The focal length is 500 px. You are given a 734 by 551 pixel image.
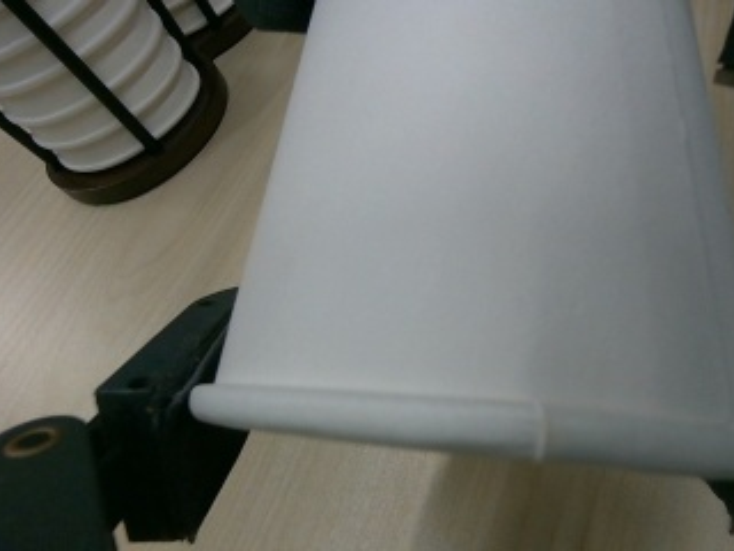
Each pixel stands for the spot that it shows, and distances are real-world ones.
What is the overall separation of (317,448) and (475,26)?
0.439 ft

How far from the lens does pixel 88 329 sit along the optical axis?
0.226 m

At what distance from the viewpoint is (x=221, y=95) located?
0.888ft

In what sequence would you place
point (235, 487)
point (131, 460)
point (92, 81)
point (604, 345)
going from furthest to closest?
point (92, 81)
point (235, 487)
point (131, 460)
point (604, 345)

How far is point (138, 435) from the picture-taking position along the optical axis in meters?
0.065

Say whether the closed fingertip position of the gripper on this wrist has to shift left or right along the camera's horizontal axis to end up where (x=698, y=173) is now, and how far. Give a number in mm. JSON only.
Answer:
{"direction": "right", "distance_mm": 19}

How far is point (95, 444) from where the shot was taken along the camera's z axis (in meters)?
0.065

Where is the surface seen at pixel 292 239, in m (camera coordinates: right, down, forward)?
(-0.009, -0.004, 0.064)

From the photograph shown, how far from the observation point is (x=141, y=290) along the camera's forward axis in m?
0.226

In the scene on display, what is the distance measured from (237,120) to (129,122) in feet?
0.169

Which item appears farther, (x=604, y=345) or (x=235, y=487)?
(x=235, y=487)

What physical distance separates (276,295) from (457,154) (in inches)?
1.08

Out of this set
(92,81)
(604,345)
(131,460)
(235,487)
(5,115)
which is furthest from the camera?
(5,115)

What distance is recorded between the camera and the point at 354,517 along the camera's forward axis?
5.67 inches

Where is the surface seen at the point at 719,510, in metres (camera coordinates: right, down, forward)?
(0.085, 0.057, 0.112)

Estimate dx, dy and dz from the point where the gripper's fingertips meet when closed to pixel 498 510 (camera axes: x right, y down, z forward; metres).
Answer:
(0.015, 0.056, 0.019)

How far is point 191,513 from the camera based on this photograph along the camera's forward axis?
2.87 inches

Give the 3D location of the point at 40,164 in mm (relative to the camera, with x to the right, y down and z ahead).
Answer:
(-193, -66, 313)

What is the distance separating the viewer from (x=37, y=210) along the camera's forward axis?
0.289 metres

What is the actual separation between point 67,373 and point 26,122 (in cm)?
11.6

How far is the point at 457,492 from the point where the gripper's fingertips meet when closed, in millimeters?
59

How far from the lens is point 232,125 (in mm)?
266

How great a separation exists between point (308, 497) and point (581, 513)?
0.079 m

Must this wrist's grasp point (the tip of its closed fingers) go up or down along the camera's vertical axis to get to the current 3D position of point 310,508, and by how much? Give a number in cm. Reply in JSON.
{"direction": "down", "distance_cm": 6.2}

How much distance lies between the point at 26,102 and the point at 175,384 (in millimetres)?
220

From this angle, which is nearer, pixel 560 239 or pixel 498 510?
pixel 560 239

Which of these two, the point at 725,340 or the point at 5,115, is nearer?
the point at 725,340
